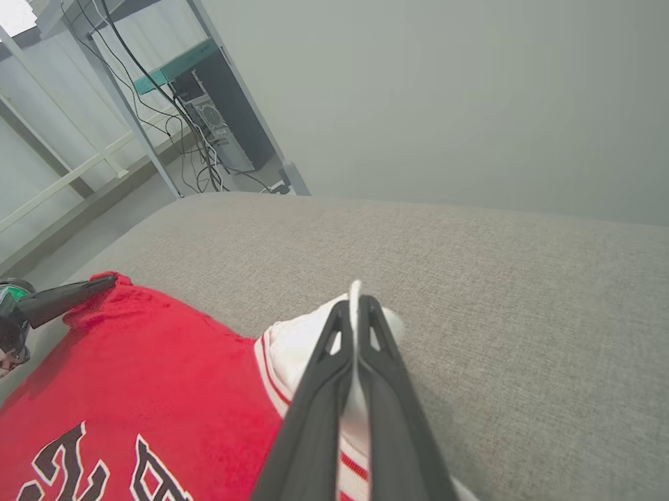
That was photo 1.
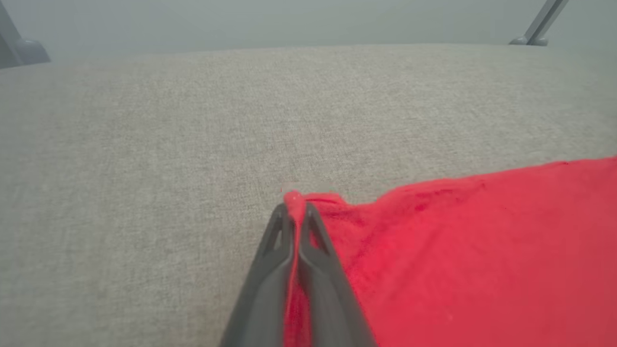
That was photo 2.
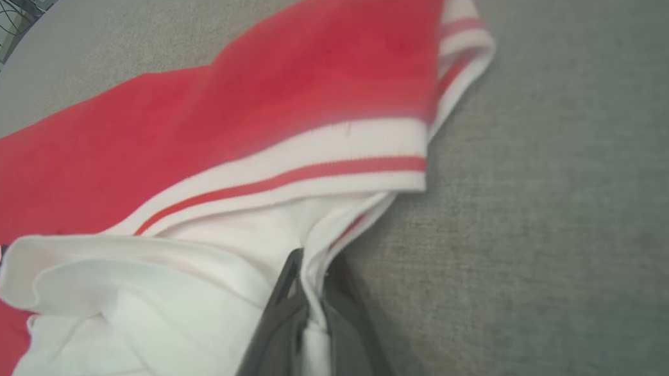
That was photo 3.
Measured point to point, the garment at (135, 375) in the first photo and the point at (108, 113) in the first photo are 150.5 cm apart.
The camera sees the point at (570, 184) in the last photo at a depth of 8.0 cm.
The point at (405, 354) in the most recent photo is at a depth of 8.2 cm.
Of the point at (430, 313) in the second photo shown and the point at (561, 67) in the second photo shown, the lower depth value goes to the point at (430, 313) in the second photo shown.
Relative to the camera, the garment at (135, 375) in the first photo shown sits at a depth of 27.4 cm.
